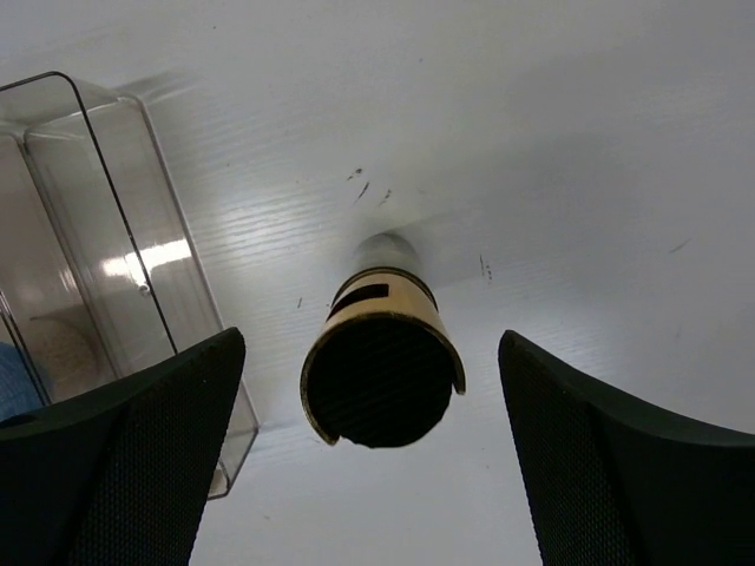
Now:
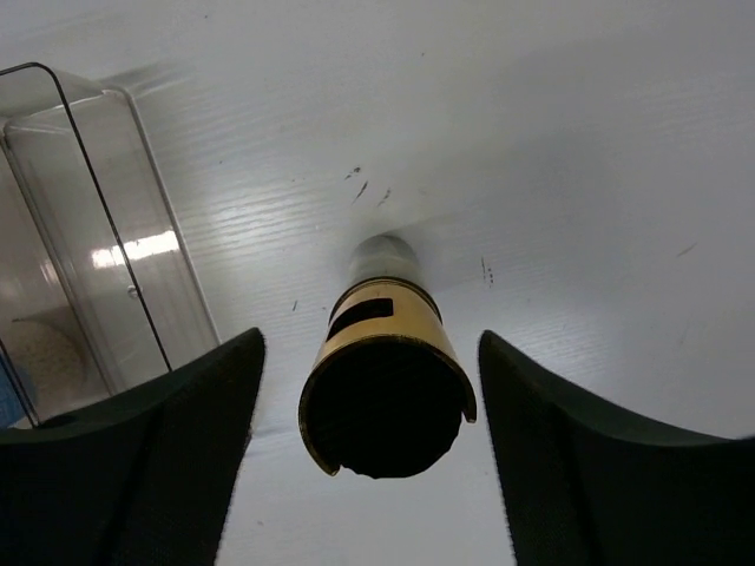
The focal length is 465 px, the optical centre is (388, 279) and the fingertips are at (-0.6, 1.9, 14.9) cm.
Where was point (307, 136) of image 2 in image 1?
[310, 139]
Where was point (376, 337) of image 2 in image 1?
[371, 314]
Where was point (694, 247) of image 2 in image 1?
[688, 243]
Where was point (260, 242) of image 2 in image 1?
[265, 241]
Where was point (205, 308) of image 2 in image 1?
[214, 306]
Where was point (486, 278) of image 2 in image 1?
[485, 275]
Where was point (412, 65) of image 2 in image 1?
[413, 71]
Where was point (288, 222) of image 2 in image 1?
[293, 222]
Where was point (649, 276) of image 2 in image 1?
[645, 272]
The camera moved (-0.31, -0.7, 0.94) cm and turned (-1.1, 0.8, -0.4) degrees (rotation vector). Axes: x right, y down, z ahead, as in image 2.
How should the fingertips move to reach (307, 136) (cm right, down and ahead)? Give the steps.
In image 1: (310, 139)
Lens distortion: small
Corrected for the turn = (310, 139) rotated by (1.1, -0.8, 0.4) degrees = (304, 128)
Parallax in y = 128 - 136 = -8 px, too small to triangulate
Depth by eye ≈ 26.0 cm
Right of the camera = (x - centre x) * depth / focal length = (307 - 388) * 26.0 / 465 = -4.5 cm
Down from the camera = (y - centre y) * depth / focal length = (136 - 279) * 26.0 / 465 = -8.0 cm
Offset = (right, down, depth) - fingertips = (-4.5, -8.0, 26.0) - (-0.6, 1.9, 14.9) = (-3.9, -9.9, 11.1) cm
Between the fingers? no
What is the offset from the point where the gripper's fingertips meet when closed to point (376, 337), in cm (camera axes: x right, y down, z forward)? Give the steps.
In image 1: (371, 314)
Lens distortion: small
Corrected for the turn = (371, 314) rotated by (1.1, -0.8, 0.4) degrees = (364, 305)
Parallax in y = 305 - 337 = -32 px
Pixels from centre = 305 - 279 = 26 px
Depth = (focal length * move down - pixels from centre * move ahead) / parallax = (465 * (-0.7) - 26 * 0.94) / (-32) = (-325.5 - 24.44) / (-32) = -349.94 / (-32) = 10.9 cm
Right of the camera = (x - centre x) * depth / focal length = (376 - 388) * 10.9 / 465 = -0.3 cm
Down from the camera = (y - centre y) * depth / focal length = (337 - 279) * 10.9 / 465 = 1.4 cm
Offset = (right, down, depth) - fingertips = (-0.3, 1.4, 10.9) - (-0.6, 1.9, 14.9) = (0.3, -0.5, -4.0) cm
Between the fingers? no
